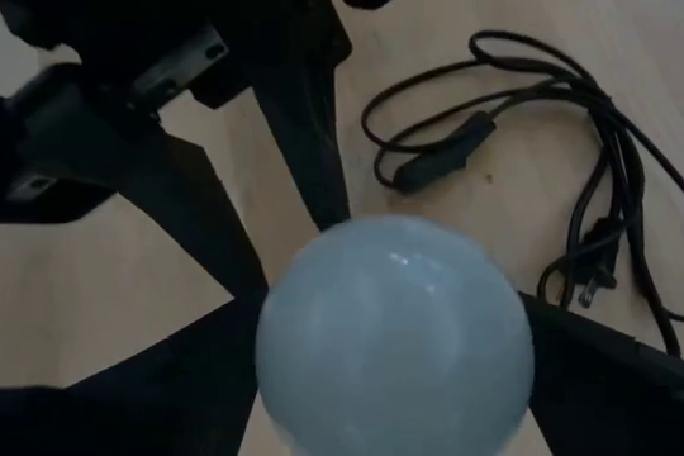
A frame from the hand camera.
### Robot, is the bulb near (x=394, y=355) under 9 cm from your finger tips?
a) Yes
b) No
a

